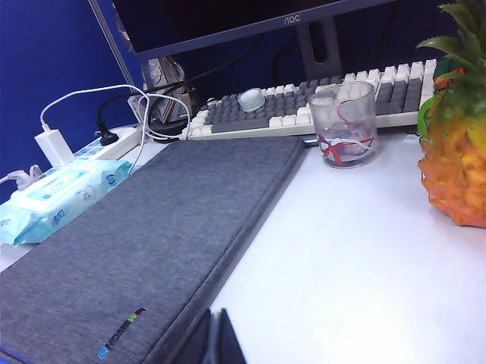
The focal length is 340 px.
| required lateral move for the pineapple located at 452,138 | right |
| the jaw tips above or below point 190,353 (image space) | above |
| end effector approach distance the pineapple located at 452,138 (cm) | 19.5 |
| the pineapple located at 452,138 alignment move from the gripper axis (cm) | 16.9 right, 3.4 down |
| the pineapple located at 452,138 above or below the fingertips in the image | above |
